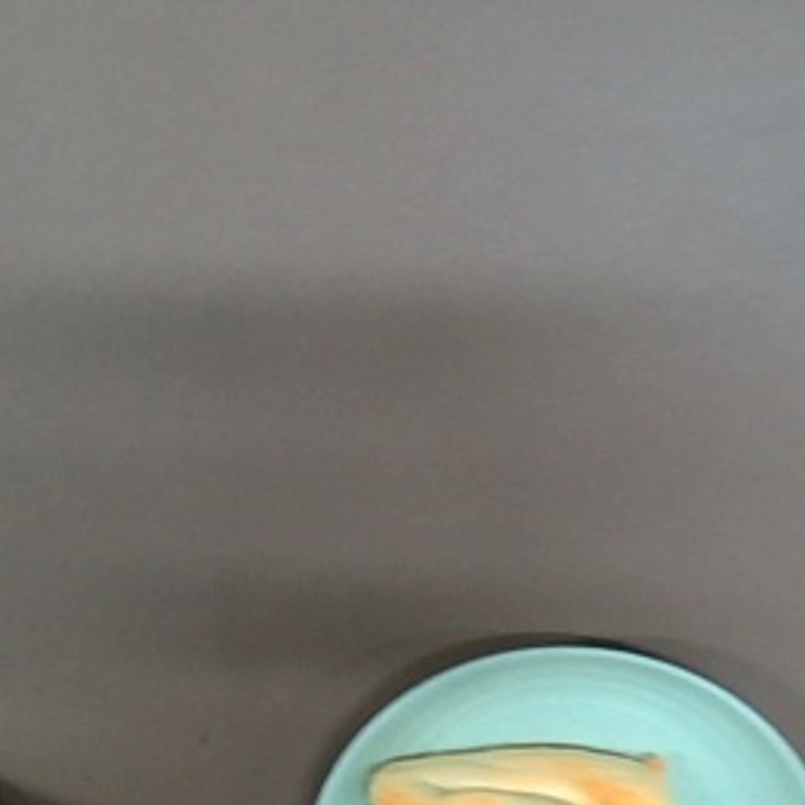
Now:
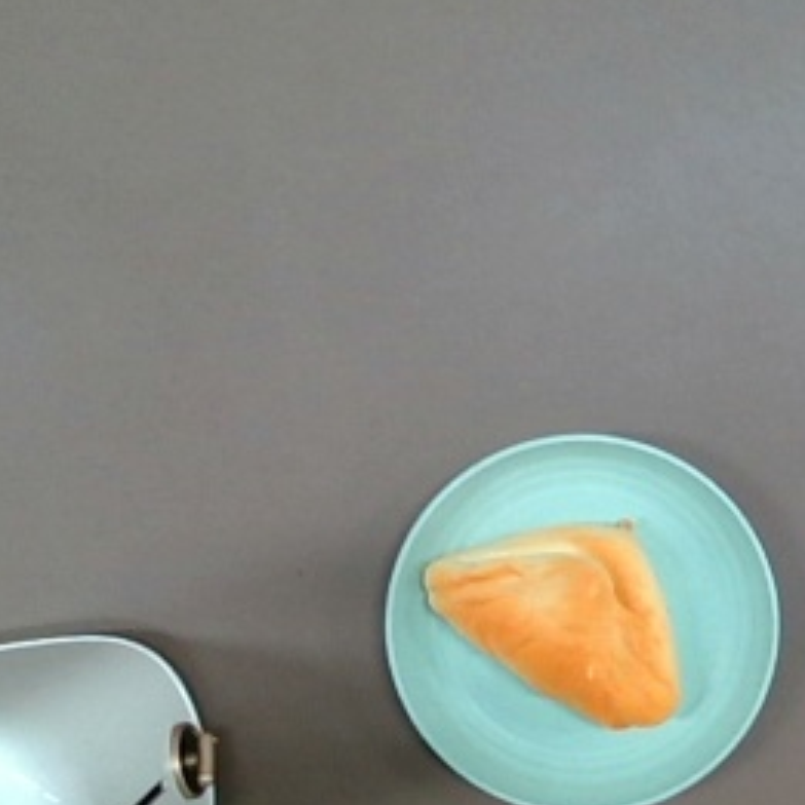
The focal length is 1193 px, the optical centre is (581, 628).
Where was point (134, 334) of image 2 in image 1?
[11, 387]
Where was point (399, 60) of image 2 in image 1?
[450, 68]
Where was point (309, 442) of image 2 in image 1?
[240, 575]
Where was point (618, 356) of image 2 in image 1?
[686, 537]
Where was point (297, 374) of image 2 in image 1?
[236, 483]
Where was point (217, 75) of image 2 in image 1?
[178, 39]
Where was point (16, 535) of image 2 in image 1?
out of view
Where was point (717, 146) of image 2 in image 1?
out of view
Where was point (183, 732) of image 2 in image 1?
out of view
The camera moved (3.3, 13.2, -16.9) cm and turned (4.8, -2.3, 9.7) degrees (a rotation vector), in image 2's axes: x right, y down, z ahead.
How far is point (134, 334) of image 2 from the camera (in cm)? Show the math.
Match in image 1: (11, 387)
Lens distortion: small
Corrected for the turn = (11, 387) rotated by (-4.8, 2.3, -9.7) degrees = (51, 585)
Shift in y = 585 - 334 = 251 px
Pixels from centre = 585 - 628 = -43 px
Depth = (focal length × move down - pixels from centre × move ahead) / shift = (1193 × 13.2 - (-43) × (-16.9)) / 251 = (15747.6 - 726.7) / 251 = 15020.9 / 251 = 59.8 cm
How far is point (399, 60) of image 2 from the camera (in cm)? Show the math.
Match in image 1: (450, 68)
Lens distortion: small
Corrected for the turn = (450, 68) rotated by (-4.8, 2.3, -9.7) degrees = (421, 212)
Shift in y = 212 - 60 = 152 px
Pixels from centre = 212 - 628 = -416 px
Depth = (focal length × move down - pixels from centre × move ahead) / shift = (1193 × 13.2 - (-416) × (-16.9)) / 152 = (15747.6 - 7030.4) / 152 = 8717.2 / 152 = 57.4 cm
